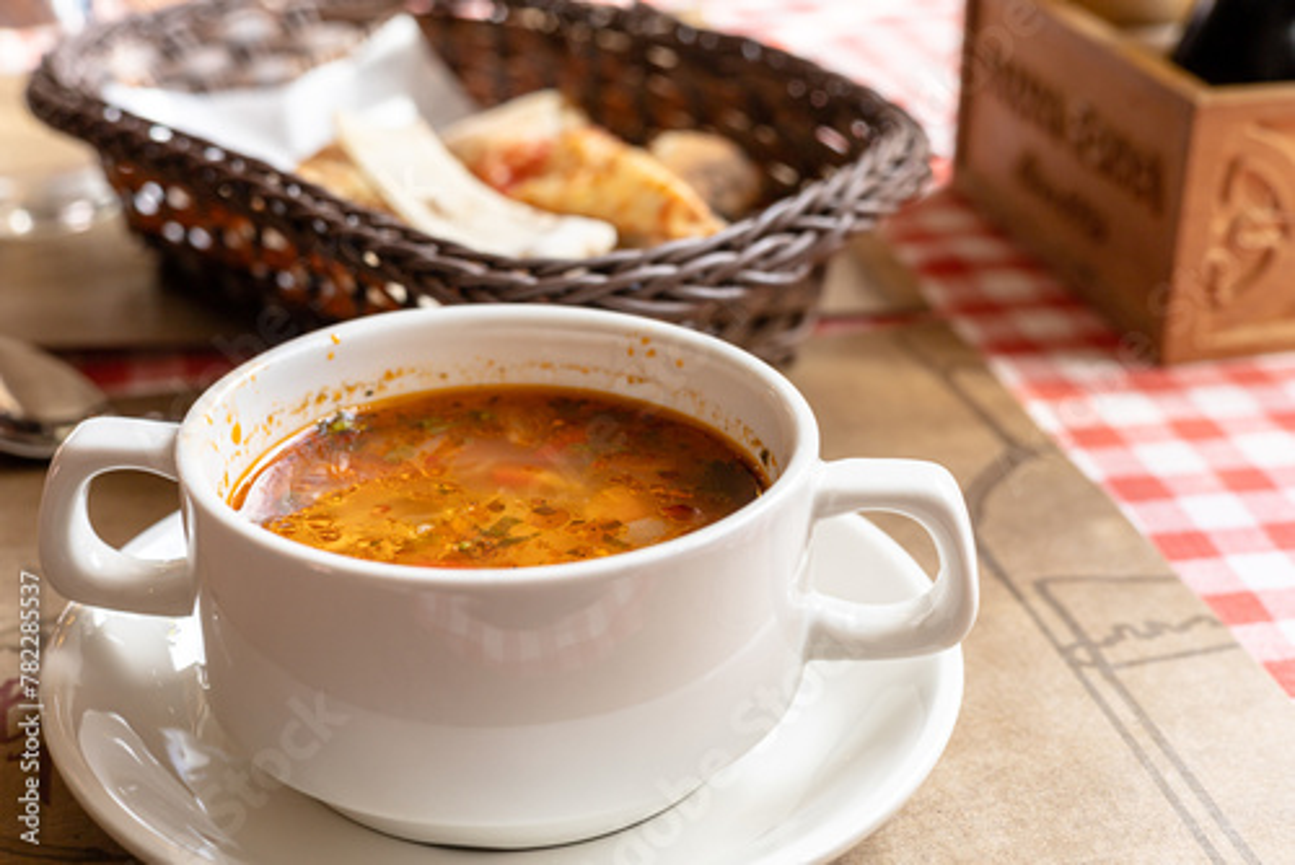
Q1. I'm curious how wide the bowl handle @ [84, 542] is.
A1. 1.0 in.

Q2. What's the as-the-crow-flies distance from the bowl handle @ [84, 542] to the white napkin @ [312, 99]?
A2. 12.3 in.

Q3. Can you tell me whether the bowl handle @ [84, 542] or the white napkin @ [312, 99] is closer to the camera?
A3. The bowl handle.

